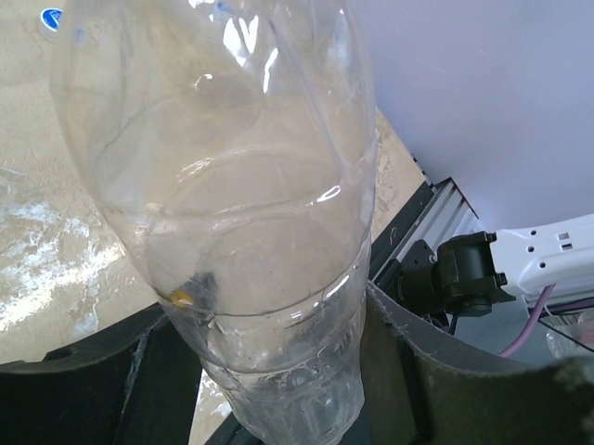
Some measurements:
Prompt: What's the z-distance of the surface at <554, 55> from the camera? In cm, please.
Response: 50.4

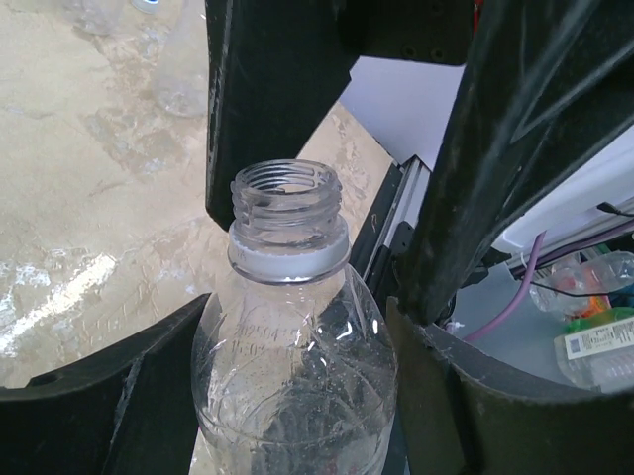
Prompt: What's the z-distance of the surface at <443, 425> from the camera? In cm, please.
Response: 8.0

